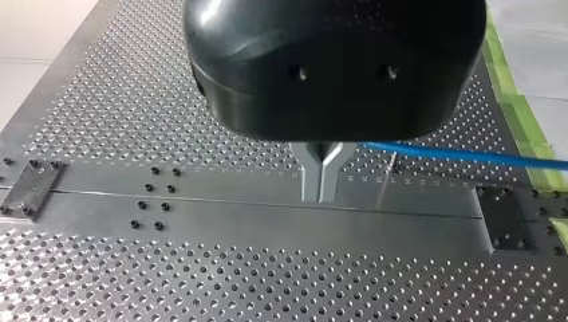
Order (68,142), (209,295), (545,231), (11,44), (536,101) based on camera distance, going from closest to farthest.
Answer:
(209,295) → (545,231) → (68,142) → (536,101) → (11,44)

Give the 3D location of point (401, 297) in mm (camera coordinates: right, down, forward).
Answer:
(128, 140, 463)

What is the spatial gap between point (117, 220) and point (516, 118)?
0.62 meters

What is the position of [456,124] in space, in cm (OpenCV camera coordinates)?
(26.8, -7.9, 65.4)

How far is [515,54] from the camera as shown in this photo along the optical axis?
31.03 inches

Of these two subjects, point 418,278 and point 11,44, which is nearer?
point 418,278

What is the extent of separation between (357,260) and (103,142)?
1.339 feet

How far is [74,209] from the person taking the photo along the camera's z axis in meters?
0.53

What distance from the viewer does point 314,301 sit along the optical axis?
0.46 meters

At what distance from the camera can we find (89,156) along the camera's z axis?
0.59 meters

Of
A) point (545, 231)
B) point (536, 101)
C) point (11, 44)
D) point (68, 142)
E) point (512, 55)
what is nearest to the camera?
point (545, 231)

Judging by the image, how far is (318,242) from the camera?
1.666 feet

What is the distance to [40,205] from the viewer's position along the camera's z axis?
0.53m

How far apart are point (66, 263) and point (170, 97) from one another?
316 millimetres

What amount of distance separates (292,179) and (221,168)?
0.10m

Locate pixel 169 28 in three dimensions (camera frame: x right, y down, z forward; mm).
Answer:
(-240, -291, 823)

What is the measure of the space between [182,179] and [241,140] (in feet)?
0.36

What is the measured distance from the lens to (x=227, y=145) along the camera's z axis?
2.015 feet

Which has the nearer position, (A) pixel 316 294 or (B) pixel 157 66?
(A) pixel 316 294

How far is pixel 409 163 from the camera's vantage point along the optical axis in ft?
1.96

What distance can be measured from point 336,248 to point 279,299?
0.10m

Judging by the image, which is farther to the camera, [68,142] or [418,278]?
[68,142]

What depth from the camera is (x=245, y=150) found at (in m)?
0.61
